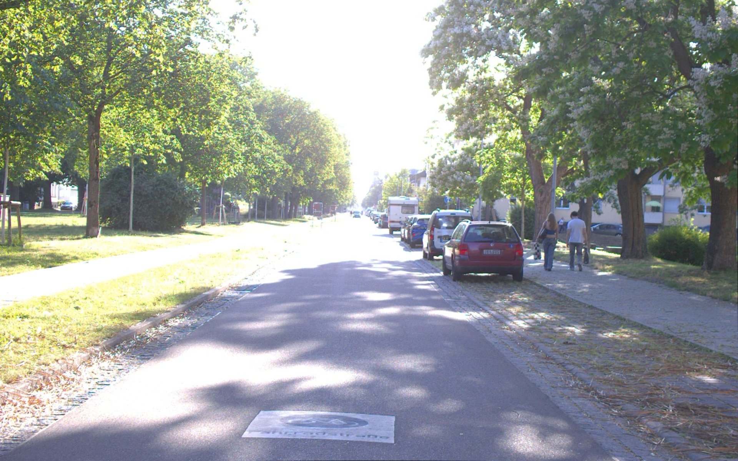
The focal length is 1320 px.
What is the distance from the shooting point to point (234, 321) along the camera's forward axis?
60.1 ft

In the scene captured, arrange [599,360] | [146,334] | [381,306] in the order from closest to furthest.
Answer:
[599,360] → [146,334] → [381,306]

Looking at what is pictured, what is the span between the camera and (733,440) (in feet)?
30.7

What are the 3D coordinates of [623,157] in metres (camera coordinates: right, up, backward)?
(6.85, 1.82, -35.12)

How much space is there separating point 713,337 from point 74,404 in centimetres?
1008

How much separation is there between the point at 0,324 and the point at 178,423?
6190mm

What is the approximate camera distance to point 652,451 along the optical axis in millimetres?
9031

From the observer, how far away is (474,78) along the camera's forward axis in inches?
2214

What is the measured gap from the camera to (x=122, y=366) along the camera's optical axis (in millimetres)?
12731

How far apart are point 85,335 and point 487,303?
39.3 ft

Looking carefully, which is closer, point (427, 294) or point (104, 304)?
point (104, 304)

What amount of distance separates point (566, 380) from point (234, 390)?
3612mm

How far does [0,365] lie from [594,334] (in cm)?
931

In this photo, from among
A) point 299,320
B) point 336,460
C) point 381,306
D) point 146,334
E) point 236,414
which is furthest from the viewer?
point 381,306

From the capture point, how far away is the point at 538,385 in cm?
1239

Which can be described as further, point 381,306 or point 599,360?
point 381,306

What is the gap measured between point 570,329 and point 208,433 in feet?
35.7

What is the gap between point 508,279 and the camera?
3309 cm

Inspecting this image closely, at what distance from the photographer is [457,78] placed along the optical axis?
57931 millimetres

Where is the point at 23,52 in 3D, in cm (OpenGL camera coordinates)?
(-687, 344, -2636)

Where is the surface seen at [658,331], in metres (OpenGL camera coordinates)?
(4.18, -1.51, -18.90)

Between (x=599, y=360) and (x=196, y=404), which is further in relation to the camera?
(x=599, y=360)

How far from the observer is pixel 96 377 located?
11641 millimetres
